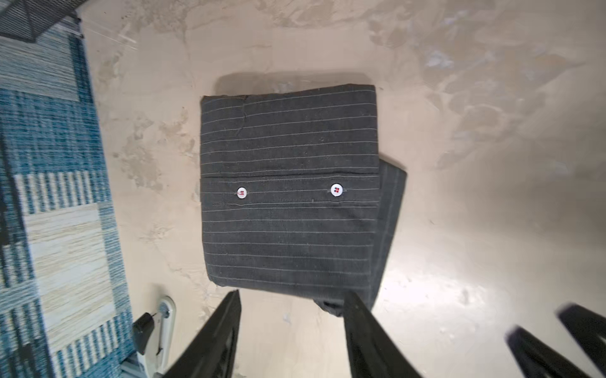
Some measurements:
How far is the cloth at [300, 239] to the white button at [335, 189]? Tell me briefly.
Estimated: 63 mm.
Would you mind estimating how wide the cloth at [300, 239] is? Tell me briefly.
The cloth at [300, 239]: about 226 mm.
Looking at this photo, what's the depth of the white button at [335, 189]? Tell me briefly.
I'd say 217 mm.
